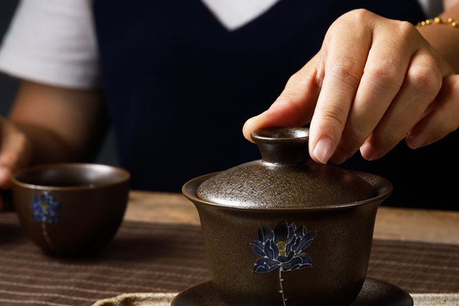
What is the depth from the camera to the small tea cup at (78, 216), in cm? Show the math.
Opposite edges: (13, 199), (128, 199)
Physical size across the line of sight ≈ 6.4 cm
Apparent size = 128 - 13 = 115 px
Focal length ≈ 1510 px
Depth = focal length × physical size / apparent size = 1510 × 6.4 / 115 = 84.0 cm
